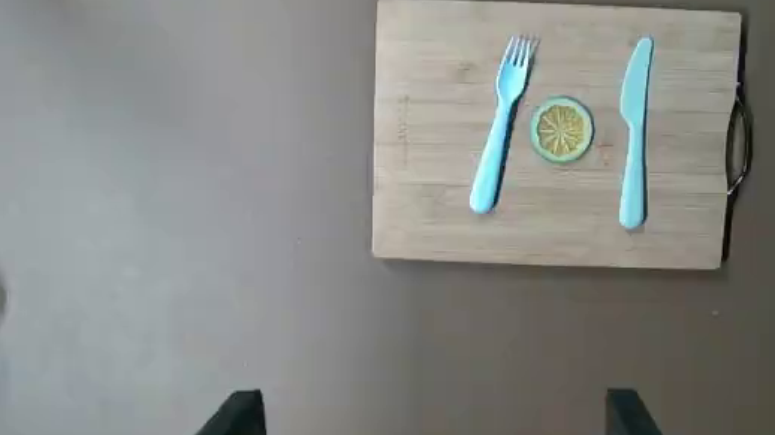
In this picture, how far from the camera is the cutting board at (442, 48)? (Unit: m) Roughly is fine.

Approximately 0.54 m

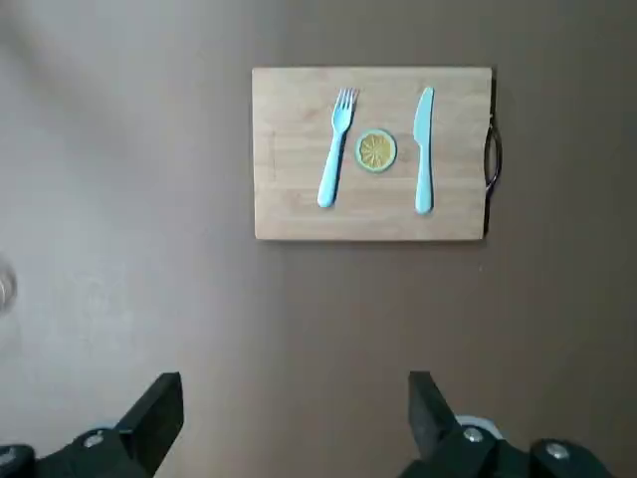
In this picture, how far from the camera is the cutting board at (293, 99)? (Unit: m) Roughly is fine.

Approximately 0.54 m

